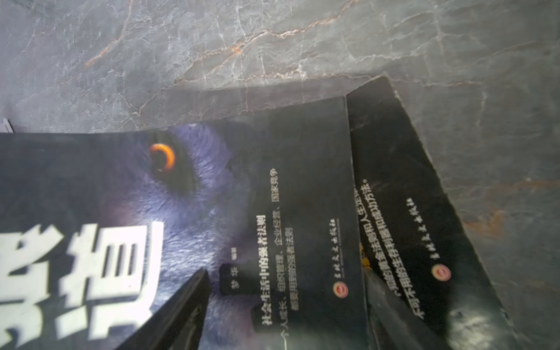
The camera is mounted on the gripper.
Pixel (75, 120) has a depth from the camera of 10.0 in.
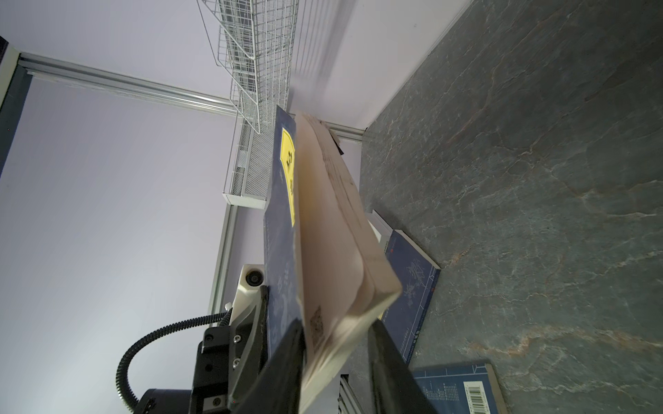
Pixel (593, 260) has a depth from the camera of 7.3 in.
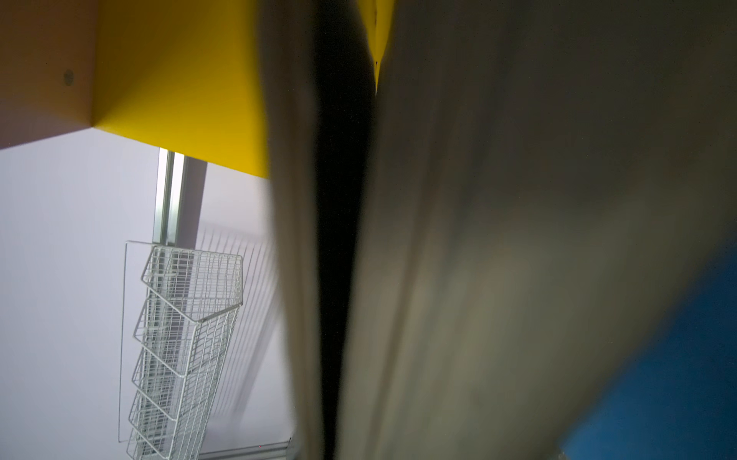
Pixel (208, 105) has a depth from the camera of 8.9 in.
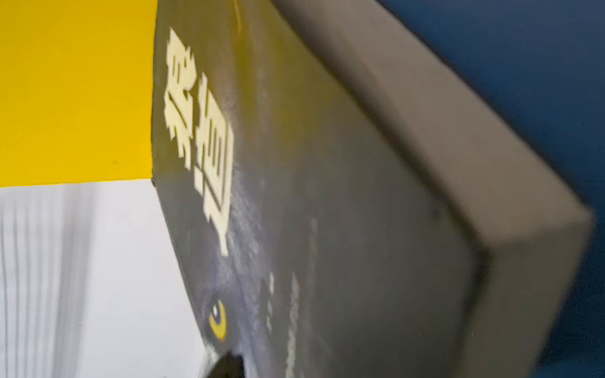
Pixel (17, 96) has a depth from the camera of 8.4 in.
